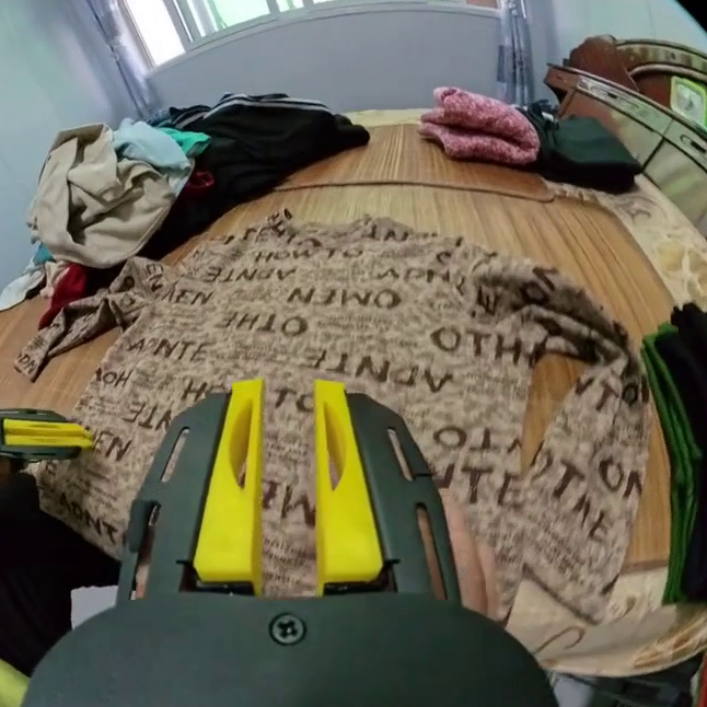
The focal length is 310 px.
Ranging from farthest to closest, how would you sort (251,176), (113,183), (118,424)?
1. (251,176)
2. (113,183)
3. (118,424)

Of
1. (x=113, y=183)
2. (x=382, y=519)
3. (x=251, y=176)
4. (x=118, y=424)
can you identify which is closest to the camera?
(x=382, y=519)

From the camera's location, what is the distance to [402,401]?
0.309 m

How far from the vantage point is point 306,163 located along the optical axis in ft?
2.534

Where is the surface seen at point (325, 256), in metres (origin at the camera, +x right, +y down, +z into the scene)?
(-0.041, -0.156, 0.484)

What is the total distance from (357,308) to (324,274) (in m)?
0.096

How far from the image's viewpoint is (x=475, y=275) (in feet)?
1.243

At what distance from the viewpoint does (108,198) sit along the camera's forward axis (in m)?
0.473

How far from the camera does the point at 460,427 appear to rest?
0.281 meters

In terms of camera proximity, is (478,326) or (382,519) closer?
(382,519)

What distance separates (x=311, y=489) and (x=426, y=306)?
0.258 meters

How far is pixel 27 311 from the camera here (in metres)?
0.588

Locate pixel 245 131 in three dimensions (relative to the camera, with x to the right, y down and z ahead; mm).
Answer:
(-244, -589, 660)

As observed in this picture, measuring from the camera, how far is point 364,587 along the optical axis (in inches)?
2.19

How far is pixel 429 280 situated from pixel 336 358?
172 millimetres

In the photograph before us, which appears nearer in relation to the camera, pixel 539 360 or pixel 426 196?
pixel 539 360

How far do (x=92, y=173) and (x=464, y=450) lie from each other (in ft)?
2.800

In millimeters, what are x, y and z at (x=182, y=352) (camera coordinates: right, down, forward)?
(-239, -6, 386)

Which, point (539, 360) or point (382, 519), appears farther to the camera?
point (539, 360)

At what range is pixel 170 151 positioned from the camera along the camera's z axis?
0.532 metres

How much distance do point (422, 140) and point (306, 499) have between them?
103.7 centimetres

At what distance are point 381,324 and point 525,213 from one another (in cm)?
44.9

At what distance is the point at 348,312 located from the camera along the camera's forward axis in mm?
397
